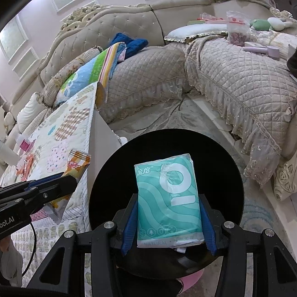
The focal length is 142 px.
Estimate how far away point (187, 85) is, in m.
0.973
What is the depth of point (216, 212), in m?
0.091
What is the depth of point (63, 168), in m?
0.211
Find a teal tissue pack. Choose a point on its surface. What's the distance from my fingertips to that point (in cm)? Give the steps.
Where the fingertips would meet: pixel (167, 201), depth ~ 12.9 cm
Teal tissue pack: pixel (168, 201), depth ~ 10.0 cm
Forward = object depth - fingertip depth = 10.0 - 12.9 = -2.9 cm
Right of the fingertips ~ 0.1 cm
Down from the fingertips ~ -0.8 cm
Straight-line distance = sqrt(forward**2 + right**2 + down**2) = sqrt((-2.9)**2 + 0.1**2 + (-0.8)**2) = 3.0 cm
